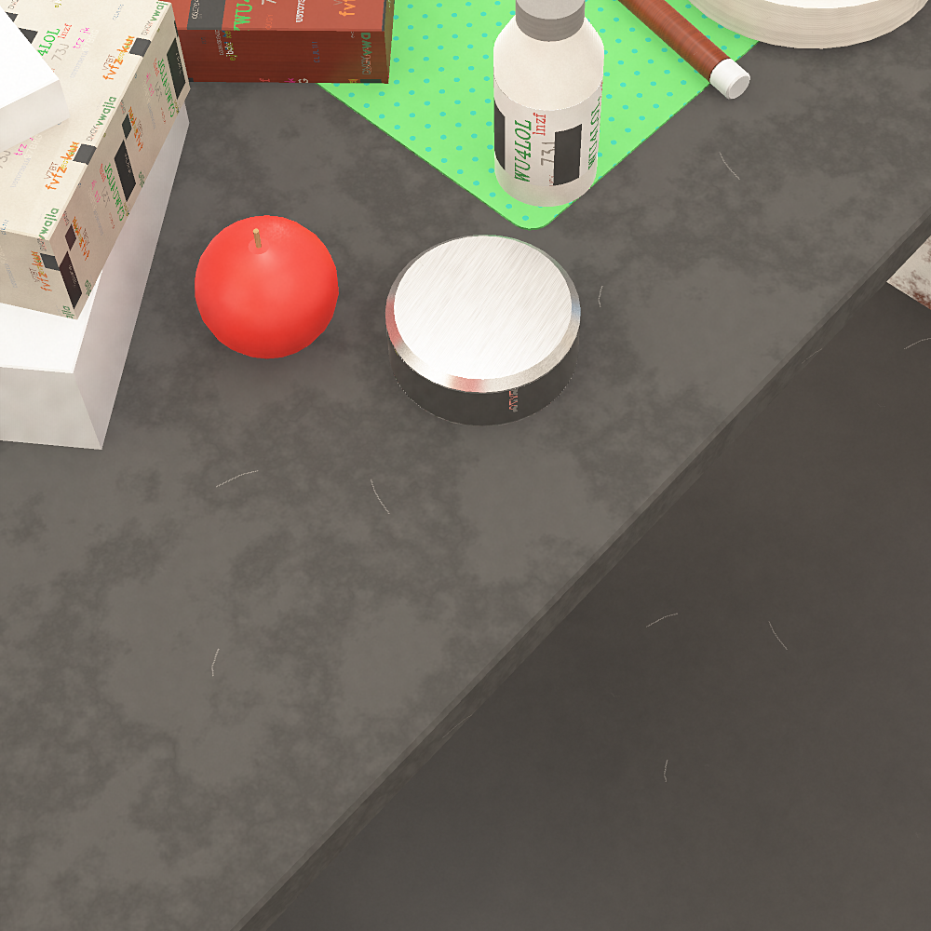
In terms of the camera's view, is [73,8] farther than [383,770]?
Yes

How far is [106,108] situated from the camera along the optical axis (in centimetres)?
71.3

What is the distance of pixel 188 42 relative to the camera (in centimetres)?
84.9

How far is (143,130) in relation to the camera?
2.451ft

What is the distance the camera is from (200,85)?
87.4 cm

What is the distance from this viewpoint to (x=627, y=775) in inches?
57.37

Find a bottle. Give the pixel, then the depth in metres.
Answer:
(547, 102), 0.766 metres

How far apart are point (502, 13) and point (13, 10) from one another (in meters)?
0.262

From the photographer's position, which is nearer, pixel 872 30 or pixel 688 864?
pixel 872 30

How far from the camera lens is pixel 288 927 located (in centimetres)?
139.6

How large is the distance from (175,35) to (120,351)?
0.140 meters

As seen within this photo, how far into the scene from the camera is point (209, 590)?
0.725 metres

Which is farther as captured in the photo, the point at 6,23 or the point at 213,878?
the point at 6,23

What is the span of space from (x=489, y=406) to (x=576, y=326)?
0.170ft

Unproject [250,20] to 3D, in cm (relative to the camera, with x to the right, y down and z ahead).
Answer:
(-10.4, -21.5, 84.3)

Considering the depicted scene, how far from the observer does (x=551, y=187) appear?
2.673 feet

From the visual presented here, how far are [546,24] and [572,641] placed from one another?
2.808 feet

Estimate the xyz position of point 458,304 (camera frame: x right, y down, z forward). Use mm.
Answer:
(-3, -70, 756)
